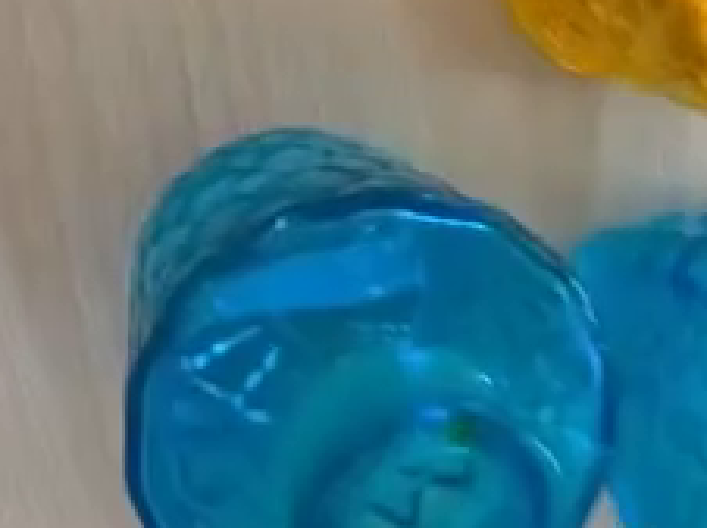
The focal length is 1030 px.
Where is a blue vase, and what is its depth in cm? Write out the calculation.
Position in the image: (364, 398)
Endpoints: (132, 376), (606, 415)
Size in pixels = sqrt((606 - 132)^2 + (415 - 376)^2) = 476 px
True size ≈ 5.6 cm
Distance = focal length * true size / size in pixels = 1030 * 5.6 / 476 = 12.1 cm
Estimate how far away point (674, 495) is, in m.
0.152
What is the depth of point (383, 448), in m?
0.112
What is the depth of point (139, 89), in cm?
18.7
